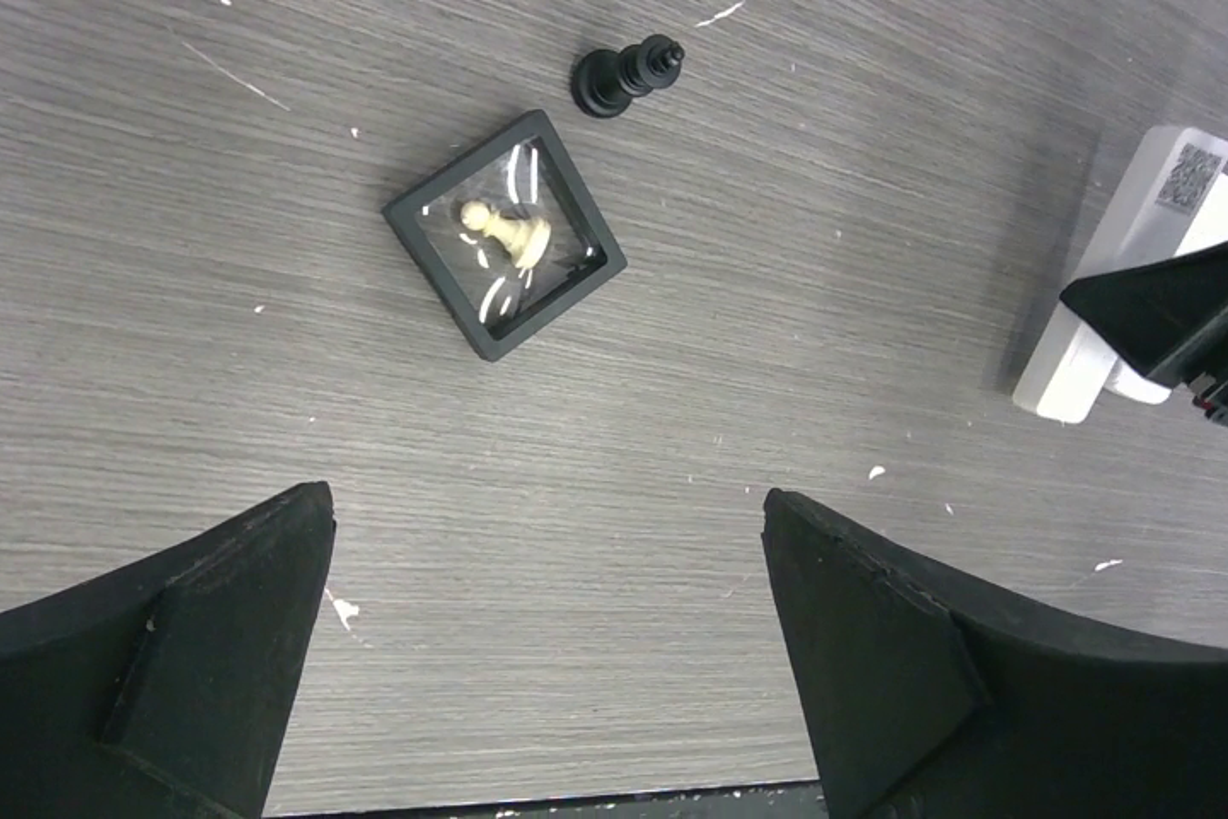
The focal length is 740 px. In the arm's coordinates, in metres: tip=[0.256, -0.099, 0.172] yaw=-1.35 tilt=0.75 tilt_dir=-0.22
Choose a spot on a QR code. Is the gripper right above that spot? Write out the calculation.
QR code: pixel (1189, 180)
Where the gripper would land: (402, 382)
Error right in the image ≈ 0.399 m
Error up in the image ≈ 0.090 m
Image right, in the arm's axes = (cos(yaw), sin(yaw)) = (cos(-1.35), sin(-1.35)) = (0.219, -0.976)
Image up, in the arm's axes = (-sin(yaw), cos(yaw)) = (0.976, 0.219)
Move = error right * image right + error up * image up = 0.399 * (0.219, -0.976) + 0.090 * (0.976, 0.219) = (0.175, -0.370) m
New position = tip + move = (0.256, -0.099) + (0.175, -0.370) = (0.431, -0.469) m
Length of the move = sqrt(0.175^2 + (-0.370)^2) = 0.409 m
Lined up (within 0.02 m)? 0.409 >= 0.02, so no
